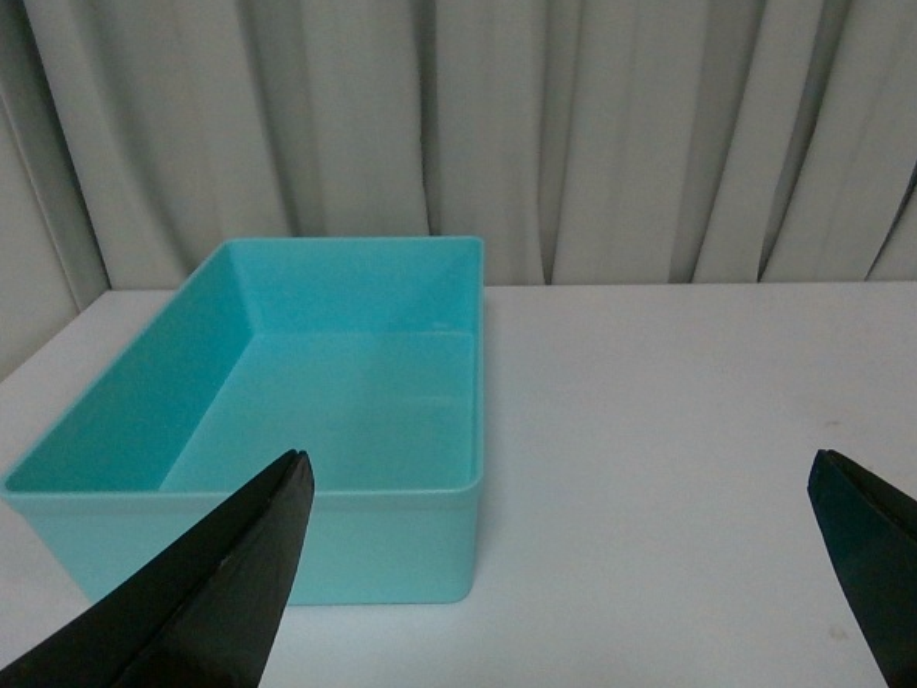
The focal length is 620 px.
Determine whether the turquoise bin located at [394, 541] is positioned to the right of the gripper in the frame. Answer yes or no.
No
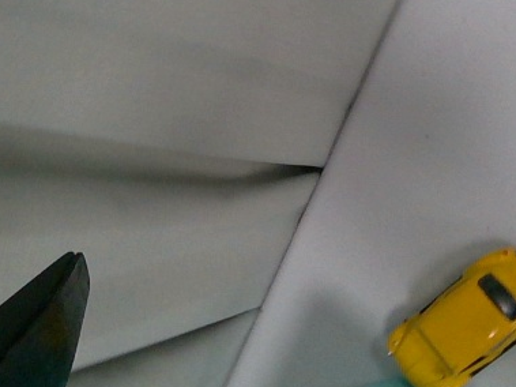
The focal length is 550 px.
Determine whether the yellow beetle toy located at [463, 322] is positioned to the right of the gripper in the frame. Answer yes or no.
Yes
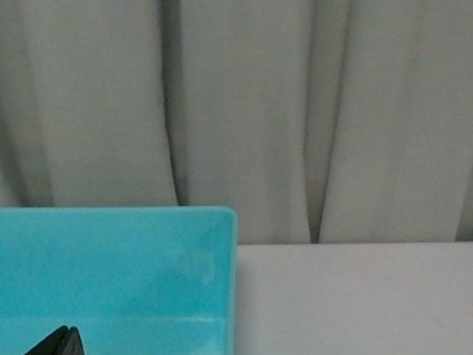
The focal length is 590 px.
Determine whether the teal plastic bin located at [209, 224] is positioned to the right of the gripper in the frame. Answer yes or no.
No
